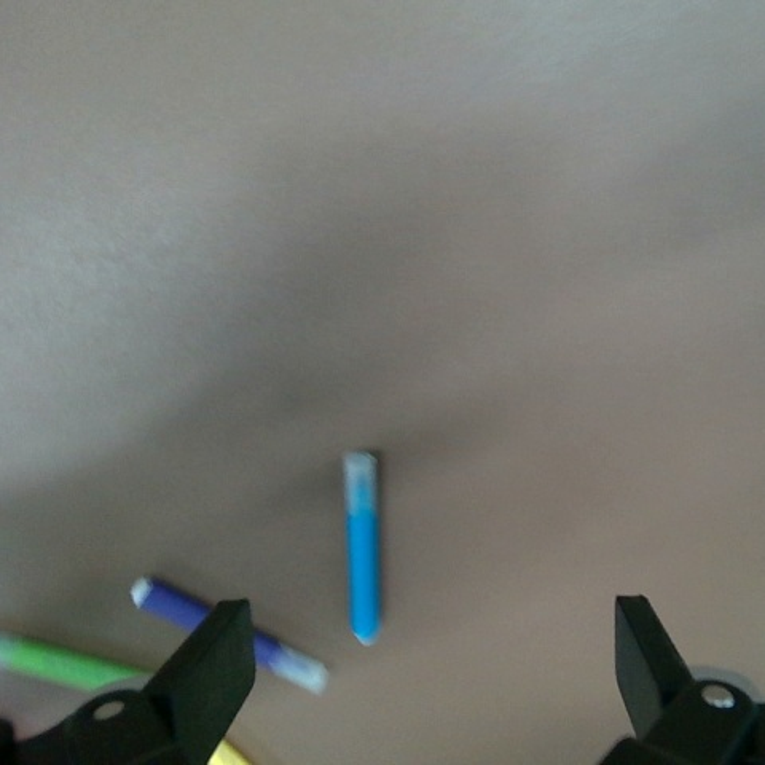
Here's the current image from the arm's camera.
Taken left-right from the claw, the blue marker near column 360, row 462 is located 5 cm to the left.
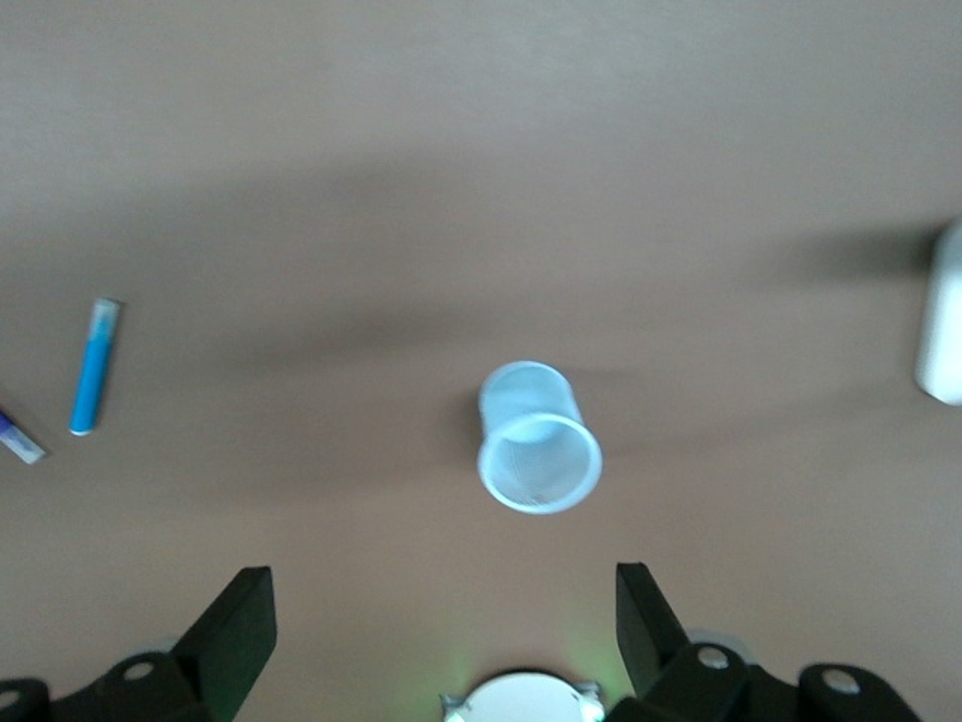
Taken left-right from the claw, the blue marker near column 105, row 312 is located 30 cm to the left.
